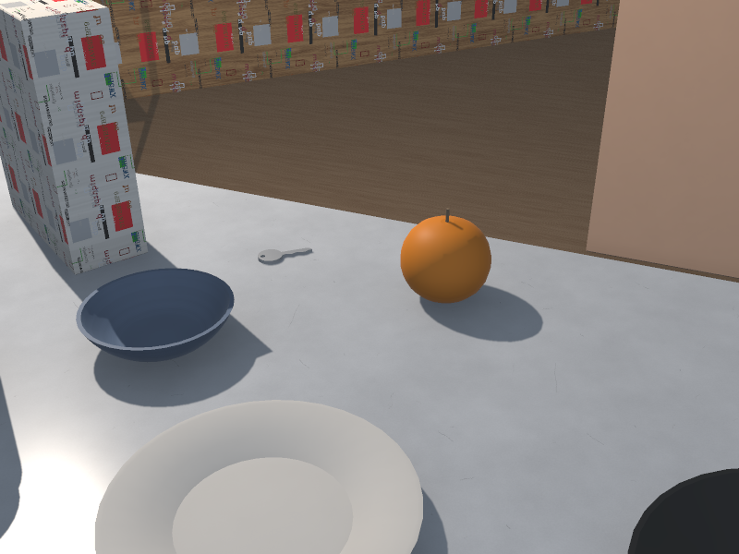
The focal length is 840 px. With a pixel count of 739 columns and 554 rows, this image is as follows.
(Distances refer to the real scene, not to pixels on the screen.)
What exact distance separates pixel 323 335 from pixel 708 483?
266mm

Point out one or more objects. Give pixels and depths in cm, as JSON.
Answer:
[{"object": "key", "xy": [278, 255], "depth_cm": 67.8}, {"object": "bowl", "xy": [155, 313], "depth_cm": 60.0}, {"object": "box", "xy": [67, 131], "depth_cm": 60.9}]

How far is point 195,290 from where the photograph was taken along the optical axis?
604 mm

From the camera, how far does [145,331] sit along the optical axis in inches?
22.85

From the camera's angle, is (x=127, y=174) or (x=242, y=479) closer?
(x=242, y=479)

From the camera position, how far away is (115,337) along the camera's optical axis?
57.2 centimetres

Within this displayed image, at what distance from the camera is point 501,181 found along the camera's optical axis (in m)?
2.613

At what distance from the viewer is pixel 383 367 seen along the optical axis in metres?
0.548

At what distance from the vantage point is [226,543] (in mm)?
415

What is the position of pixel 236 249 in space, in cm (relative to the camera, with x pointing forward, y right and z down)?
(69.3, -11.0, -2.3)

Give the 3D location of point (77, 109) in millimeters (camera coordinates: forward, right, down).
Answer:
(606, -212, -122)

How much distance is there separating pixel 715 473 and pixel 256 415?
9.85 inches

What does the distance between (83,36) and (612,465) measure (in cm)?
45.2

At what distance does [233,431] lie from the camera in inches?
18.77

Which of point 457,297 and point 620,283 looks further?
point 620,283

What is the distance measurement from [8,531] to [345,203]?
2085 millimetres

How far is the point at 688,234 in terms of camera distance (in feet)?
6.804

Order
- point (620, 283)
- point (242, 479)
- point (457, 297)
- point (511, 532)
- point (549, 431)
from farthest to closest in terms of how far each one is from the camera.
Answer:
point (620, 283) → point (457, 297) → point (549, 431) → point (242, 479) → point (511, 532)
